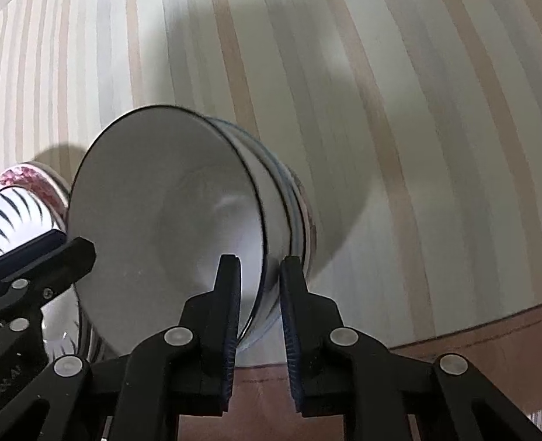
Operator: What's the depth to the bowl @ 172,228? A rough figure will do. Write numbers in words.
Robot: Eighteen centimetres
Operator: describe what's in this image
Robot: Black gripper fingers are at the rim of a tilted white dish with a dark edge, with more dishes behind it and at the left, on a striped surface with a brown strip along the bottom.
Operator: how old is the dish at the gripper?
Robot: Can't tell its age from a photo.
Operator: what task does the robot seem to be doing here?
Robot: Gripping or moving a dish by its rim
